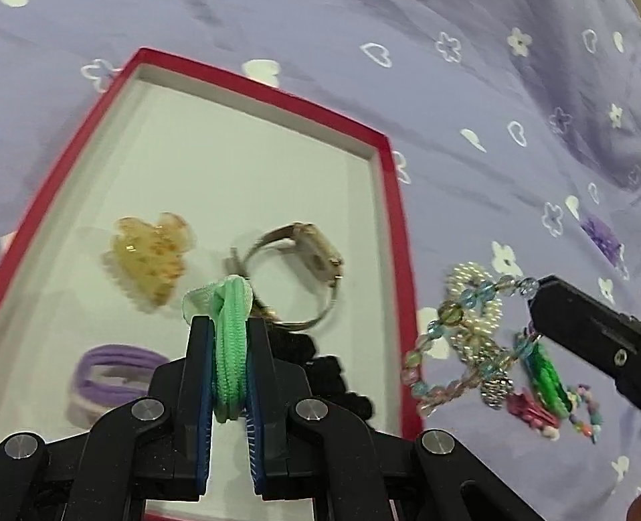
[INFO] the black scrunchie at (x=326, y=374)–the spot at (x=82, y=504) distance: 15.6 centimeters.
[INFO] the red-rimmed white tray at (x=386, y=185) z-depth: 30.9 centimeters.
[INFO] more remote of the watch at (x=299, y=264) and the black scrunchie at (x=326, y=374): The watch.
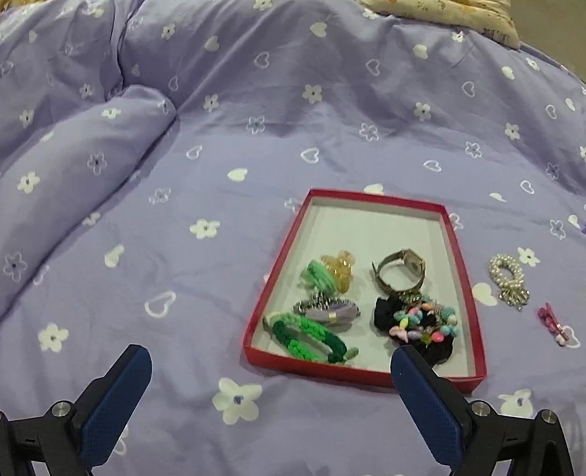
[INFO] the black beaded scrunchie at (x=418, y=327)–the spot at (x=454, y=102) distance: 55.2 centimeters.
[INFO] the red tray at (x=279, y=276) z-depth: 30.9 centimeters.
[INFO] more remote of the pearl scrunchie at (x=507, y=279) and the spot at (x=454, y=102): The spot at (x=454, y=102).
